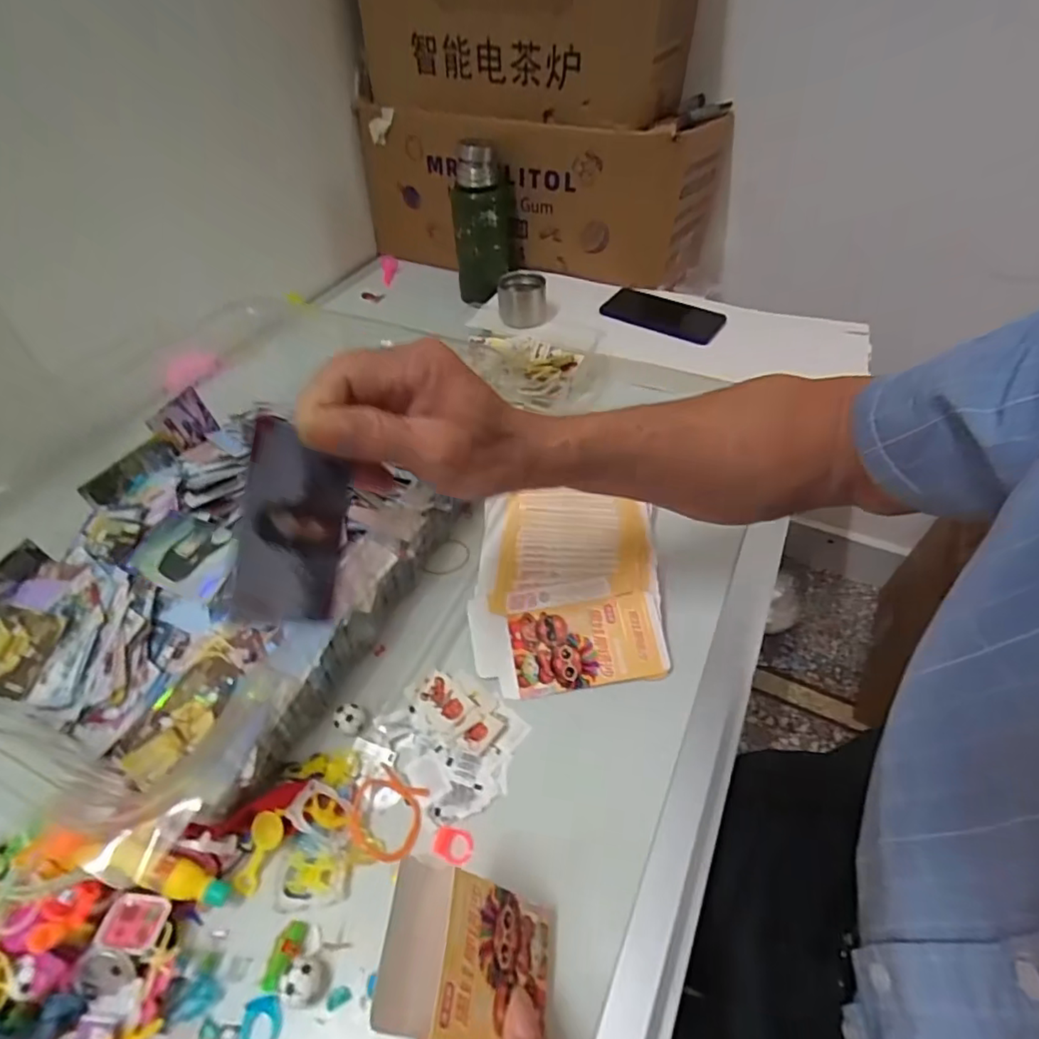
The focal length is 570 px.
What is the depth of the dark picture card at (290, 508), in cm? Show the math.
Edge pixels: (288, 420), (255, 625)
True size ≈ 9.1 cm
Size in the image = √((288 - 255)² + (625 - 420)²) = 208 px
Depth = focal length × true size / size in the image = 570 × 9.1 / 208 = 24.9 cm
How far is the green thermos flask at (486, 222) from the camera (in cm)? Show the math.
Edge pixels: (469, 140), (484, 303)
True size ≈ 23.3 cm
Size in the image = √((484 - 469)² + (303 - 140)²) = 164 px
Depth = focal length × true size / size in the image = 570 × 23.3 / 164 = 81.0 cm
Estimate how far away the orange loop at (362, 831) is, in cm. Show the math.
Edge pixels: (386, 766), (387, 864)
True size ≈ 6.4 cm
Size in the image = √((387 - 386)² + (864 - 766)²) = 98 px
Depth = focal length × true size / size in the image = 570 × 6.4 / 98 = 37.2 cm
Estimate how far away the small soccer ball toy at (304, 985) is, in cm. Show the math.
Edge pixels: (304, 955), (304, 1008)
True size ≈ 2.9 cm
Size in the image = 1008 - 955 = 53 px
Depth = focal length × true size / size in the image = 570 × 2.9 / 53 = 31.2 cm
